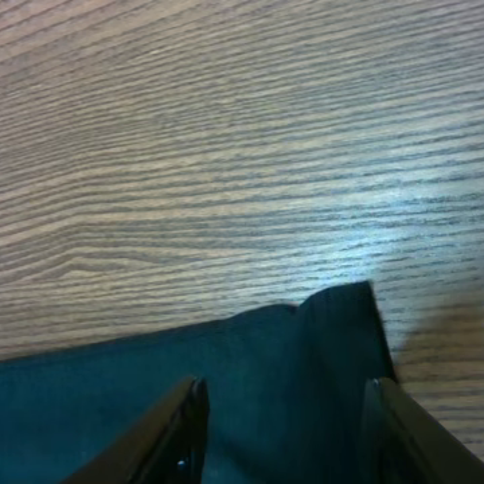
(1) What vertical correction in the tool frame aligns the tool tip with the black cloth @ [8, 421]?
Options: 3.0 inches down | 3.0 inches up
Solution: 3.0 inches down
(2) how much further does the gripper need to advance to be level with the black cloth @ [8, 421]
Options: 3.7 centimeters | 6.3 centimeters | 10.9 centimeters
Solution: 6.3 centimeters
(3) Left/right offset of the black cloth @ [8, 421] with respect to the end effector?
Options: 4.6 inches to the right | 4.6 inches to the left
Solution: 4.6 inches to the left
